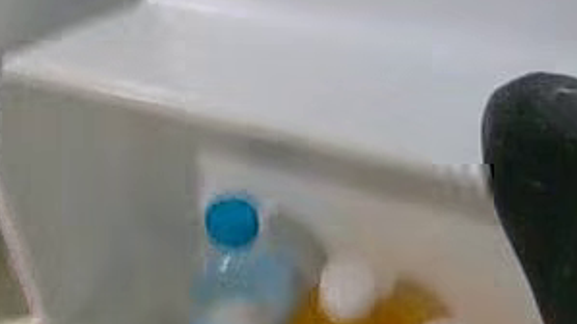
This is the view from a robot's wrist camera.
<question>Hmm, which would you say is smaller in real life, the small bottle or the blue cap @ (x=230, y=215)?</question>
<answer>blue cap</answer>
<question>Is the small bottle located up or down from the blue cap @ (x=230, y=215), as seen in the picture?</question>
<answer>down</answer>
